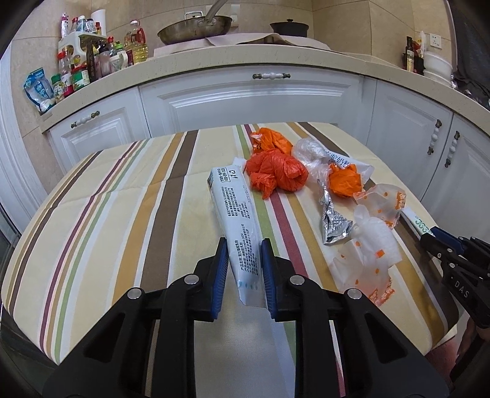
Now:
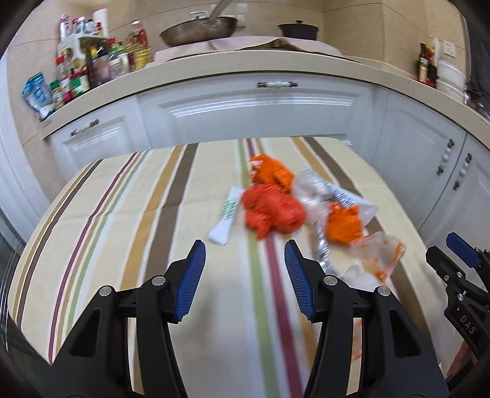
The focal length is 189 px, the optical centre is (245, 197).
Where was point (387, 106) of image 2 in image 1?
[376, 94]
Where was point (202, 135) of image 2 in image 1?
[201, 124]
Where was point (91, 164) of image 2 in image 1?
[91, 155]
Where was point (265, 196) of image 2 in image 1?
[268, 158]
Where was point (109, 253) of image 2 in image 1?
[112, 224]
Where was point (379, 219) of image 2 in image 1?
[375, 182]
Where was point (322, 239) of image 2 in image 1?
[326, 192]
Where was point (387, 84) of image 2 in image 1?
[375, 75]
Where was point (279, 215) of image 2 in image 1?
[283, 171]
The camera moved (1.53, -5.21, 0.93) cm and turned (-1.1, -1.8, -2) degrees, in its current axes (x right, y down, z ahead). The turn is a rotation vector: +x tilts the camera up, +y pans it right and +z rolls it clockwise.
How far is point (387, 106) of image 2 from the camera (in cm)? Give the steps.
Match in image 1: (376, 94)
Lens distortion: too large to triangulate
Depth by eye ≈ 48.1 cm
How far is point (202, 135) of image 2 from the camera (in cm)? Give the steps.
Match in image 1: (201, 124)
Lens distortion: too large to triangulate
Depth by eye ≈ 53.1 cm
